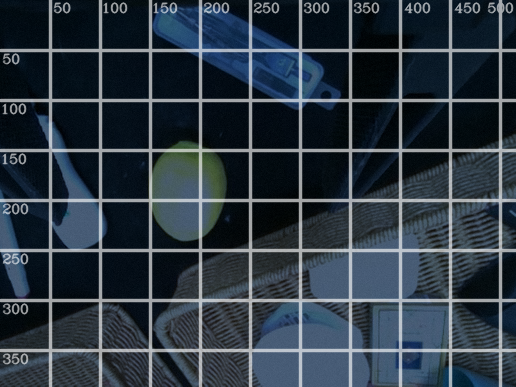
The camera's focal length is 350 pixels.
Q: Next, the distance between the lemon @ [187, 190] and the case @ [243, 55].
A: About 10.6cm
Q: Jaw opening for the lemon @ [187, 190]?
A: About 6.0cm
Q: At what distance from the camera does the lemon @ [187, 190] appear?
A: About 25.6cm
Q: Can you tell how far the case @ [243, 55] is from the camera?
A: About 25.0cm
